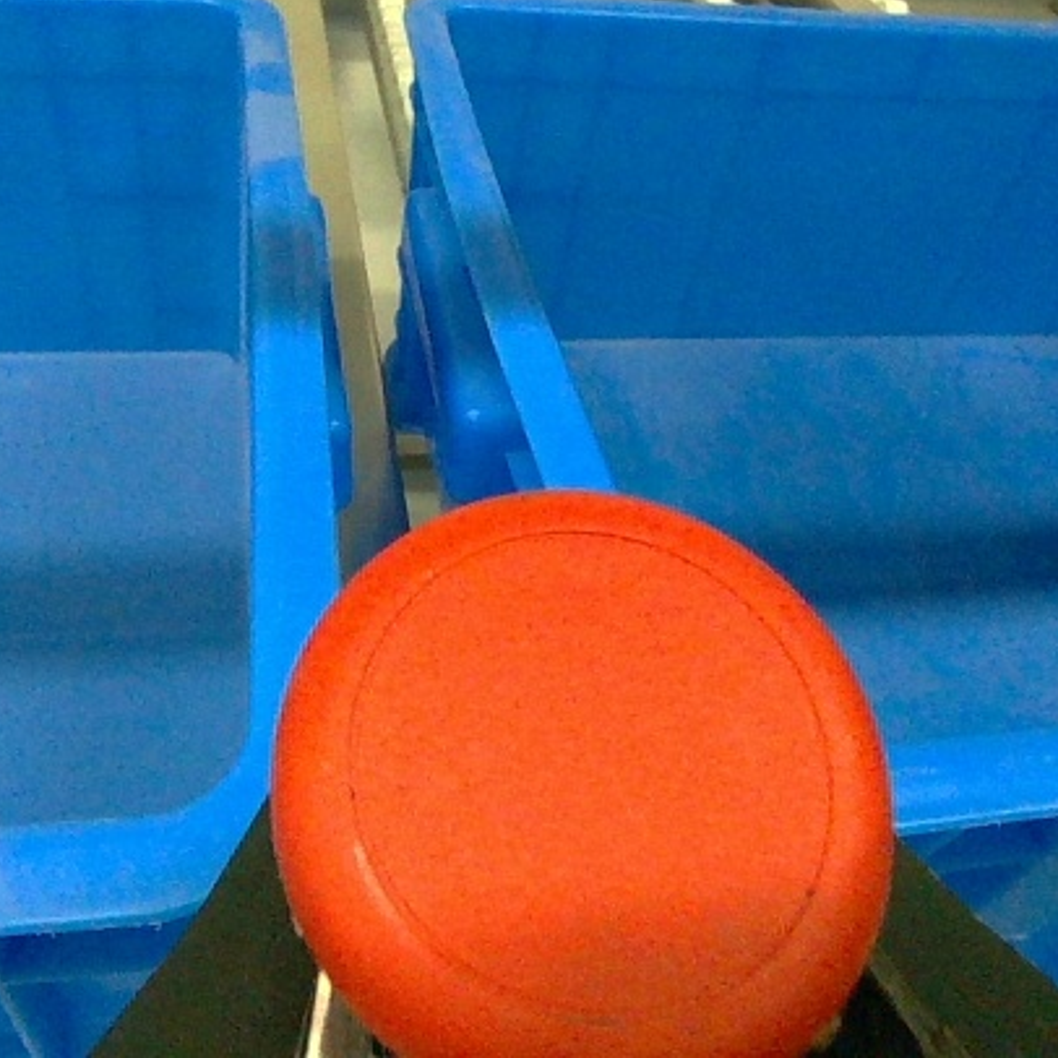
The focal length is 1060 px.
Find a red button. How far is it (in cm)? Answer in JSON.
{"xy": [582, 809], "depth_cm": 6.1}
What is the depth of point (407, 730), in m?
0.062
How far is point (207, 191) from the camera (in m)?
0.401
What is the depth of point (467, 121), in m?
0.318
